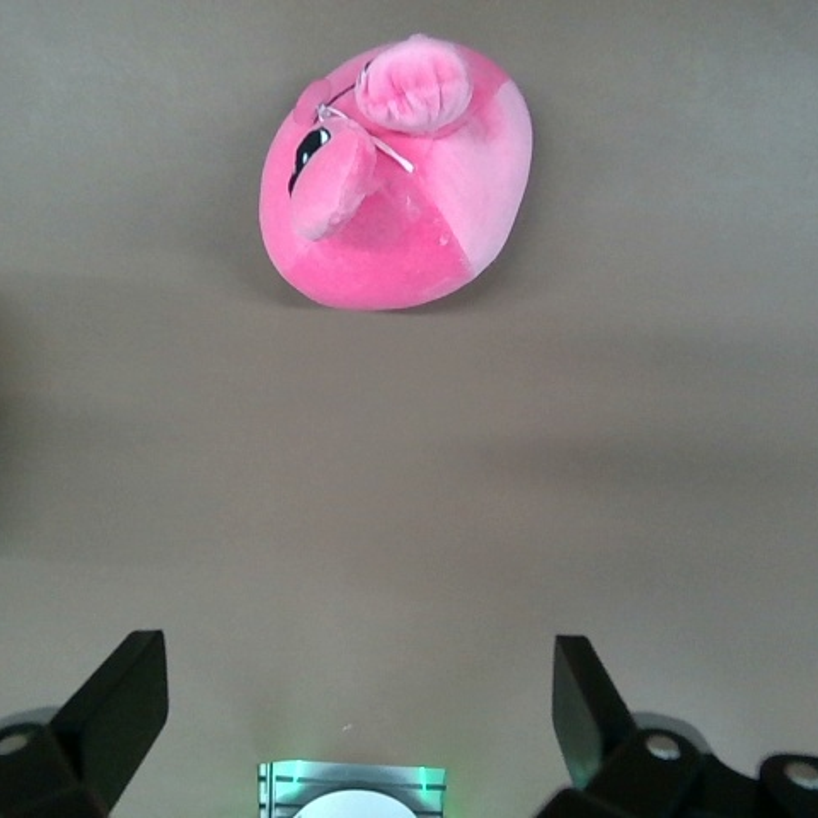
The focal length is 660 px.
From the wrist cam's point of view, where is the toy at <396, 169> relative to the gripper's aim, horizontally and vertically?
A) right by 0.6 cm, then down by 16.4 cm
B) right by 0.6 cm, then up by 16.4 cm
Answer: B)
